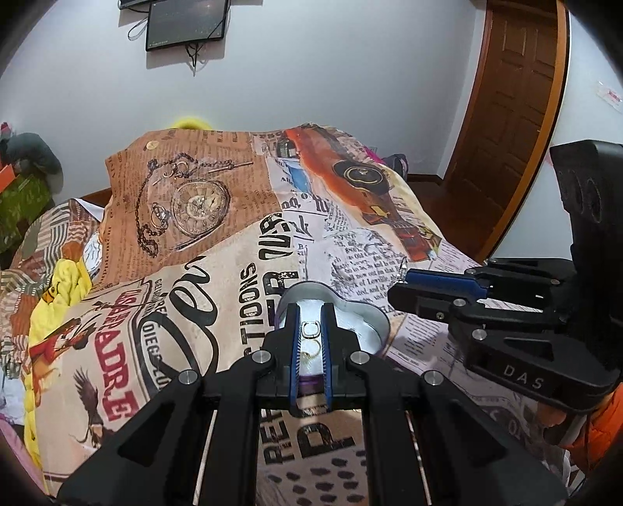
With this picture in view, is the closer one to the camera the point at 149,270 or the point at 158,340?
the point at 158,340

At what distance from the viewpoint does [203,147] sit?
528 mm

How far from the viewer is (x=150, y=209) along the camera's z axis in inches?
15.44

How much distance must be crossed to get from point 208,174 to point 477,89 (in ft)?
6.961

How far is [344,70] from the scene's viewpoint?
44.23 inches

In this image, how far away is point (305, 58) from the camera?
3.307 ft

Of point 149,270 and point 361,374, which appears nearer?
point 361,374

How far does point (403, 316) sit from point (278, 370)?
201mm

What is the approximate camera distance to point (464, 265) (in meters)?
0.311

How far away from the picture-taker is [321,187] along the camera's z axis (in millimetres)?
554

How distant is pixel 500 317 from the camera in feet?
0.271

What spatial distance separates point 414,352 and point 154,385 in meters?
0.249

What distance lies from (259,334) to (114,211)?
0.468 metres

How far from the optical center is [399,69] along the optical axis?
1.192 meters

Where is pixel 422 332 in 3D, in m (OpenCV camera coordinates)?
(0.117, 0.087, 0.224)

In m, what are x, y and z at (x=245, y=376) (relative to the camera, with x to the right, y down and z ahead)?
(-0.022, 0.041, 0.069)

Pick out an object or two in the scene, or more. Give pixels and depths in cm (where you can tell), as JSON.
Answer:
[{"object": "small silver ring", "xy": [310, 329]}, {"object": "heart-shaped tin", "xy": [379, 317], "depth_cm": 20.4}, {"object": "printed bedspread", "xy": [116, 350]}]

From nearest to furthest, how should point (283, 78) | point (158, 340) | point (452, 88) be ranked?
1. point (158, 340)
2. point (283, 78)
3. point (452, 88)
